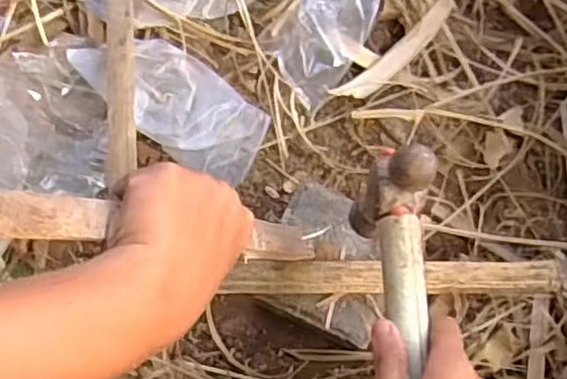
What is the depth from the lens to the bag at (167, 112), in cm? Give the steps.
Edges: (69, 48), (240, 184)
Physical size across the line of sight ≈ 17.8 cm
Apparent size = √((240 - 69)² + (184 - 48)²) = 218 px
Focal length ≈ 670 px
Depth = focal length × physical size / apparent size = 670 × 17.8 / 218 = 54.7 cm
